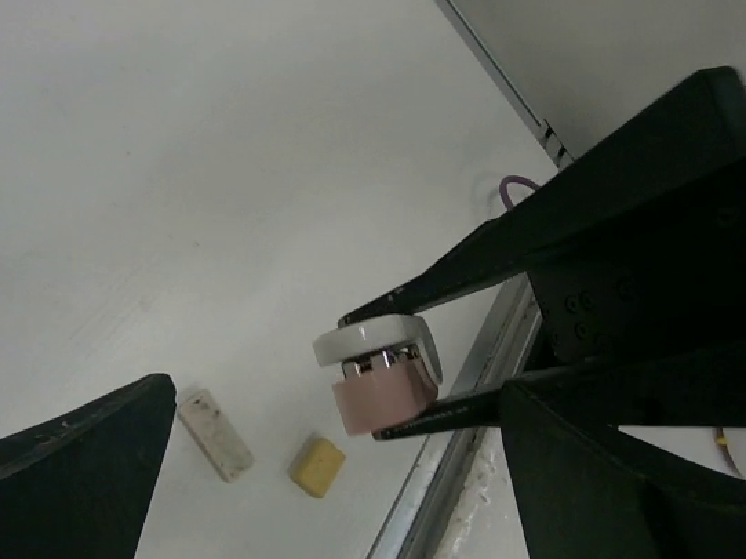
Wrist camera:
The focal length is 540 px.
Putting the pink-white correction tape into the spot the pale eraser located at [210, 427] currently occupies means moving it which way in the image, left or right?
(A) left (B) right
A
If the image were rotated 180 degrees in its own plane, which side of the pink-white correction tape would the pale eraser located at [210, 427] be on, right or left?
(A) left (B) right
B
With only the camera's flash as light, would the pink-white correction tape receive less flash light than the pale eraser located at [210, 427]?
(A) yes (B) no
B
